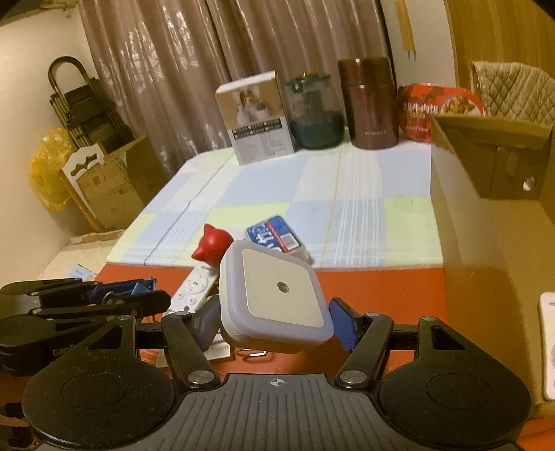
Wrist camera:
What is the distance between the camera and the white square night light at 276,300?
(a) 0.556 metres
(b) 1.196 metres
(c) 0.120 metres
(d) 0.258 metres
c
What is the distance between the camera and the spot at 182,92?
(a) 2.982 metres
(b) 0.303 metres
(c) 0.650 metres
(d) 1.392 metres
d
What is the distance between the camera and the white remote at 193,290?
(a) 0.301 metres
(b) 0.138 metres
a
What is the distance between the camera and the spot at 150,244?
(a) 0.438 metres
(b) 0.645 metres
a
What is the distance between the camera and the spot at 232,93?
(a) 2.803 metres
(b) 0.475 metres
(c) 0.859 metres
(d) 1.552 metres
b
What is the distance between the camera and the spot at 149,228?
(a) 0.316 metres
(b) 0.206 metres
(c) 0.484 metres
c
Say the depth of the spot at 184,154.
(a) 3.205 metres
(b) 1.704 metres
b
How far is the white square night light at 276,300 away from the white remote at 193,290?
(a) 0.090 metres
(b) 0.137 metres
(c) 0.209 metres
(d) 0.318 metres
c
